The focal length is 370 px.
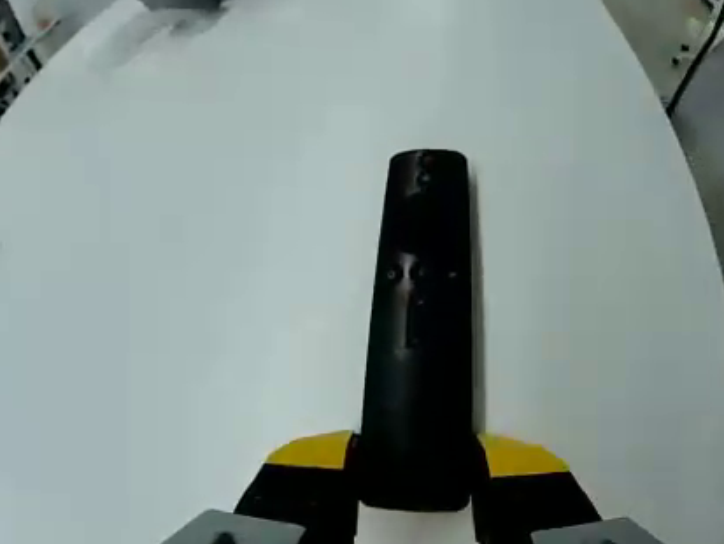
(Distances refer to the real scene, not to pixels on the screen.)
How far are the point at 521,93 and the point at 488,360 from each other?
6.56 inches

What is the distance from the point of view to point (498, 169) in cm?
17.5

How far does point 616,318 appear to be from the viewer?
131 mm

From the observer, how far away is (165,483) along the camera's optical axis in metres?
0.134

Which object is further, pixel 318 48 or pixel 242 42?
pixel 242 42

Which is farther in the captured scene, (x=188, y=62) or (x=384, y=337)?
(x=188, y=62)

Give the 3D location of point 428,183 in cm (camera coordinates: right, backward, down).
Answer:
(2.6, -14.1, -3.5)

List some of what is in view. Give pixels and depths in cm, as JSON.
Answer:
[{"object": "white table", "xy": [156, 255], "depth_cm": 18.9}, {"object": "remote control", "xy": [418, 325], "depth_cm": 12.1}]

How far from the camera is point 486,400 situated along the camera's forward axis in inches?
5.12

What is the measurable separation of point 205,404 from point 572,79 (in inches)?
11.37

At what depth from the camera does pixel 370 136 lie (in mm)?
198

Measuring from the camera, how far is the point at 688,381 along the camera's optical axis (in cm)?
11.0

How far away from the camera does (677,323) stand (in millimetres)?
122

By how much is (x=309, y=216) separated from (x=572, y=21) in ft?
0.955

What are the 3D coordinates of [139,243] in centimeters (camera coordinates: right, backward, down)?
(-13.6, -19.6, -1.5)

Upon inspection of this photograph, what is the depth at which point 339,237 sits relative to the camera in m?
0.173

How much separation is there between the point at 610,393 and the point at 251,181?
0.677 feet
